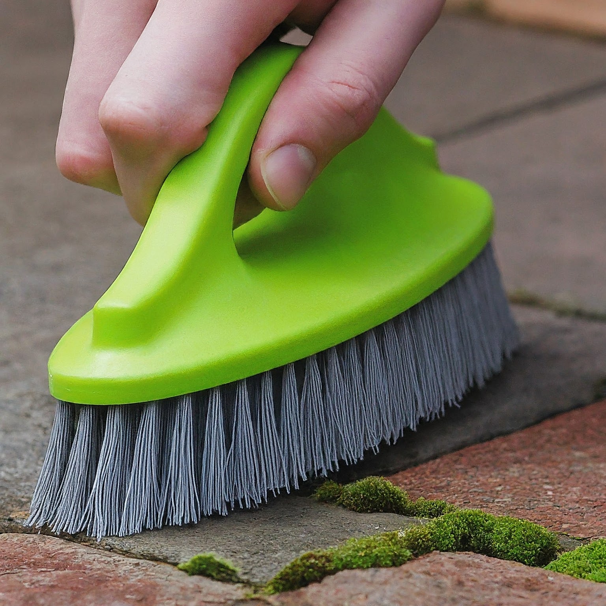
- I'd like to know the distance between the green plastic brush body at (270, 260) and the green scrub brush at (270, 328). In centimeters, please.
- 2.8 centimeters.
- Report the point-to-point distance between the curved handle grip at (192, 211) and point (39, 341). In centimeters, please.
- 13.5 centimeters.
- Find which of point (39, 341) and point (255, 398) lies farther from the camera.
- Point (39, 341).
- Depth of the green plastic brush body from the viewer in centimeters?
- 39.3 centimeters.
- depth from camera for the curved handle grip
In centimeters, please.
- 37.3 centimeters.
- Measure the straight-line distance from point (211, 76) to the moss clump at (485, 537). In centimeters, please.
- 13.4 centimeters.
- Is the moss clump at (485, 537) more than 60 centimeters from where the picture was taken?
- No.
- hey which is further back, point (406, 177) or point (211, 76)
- Point (406, 177).
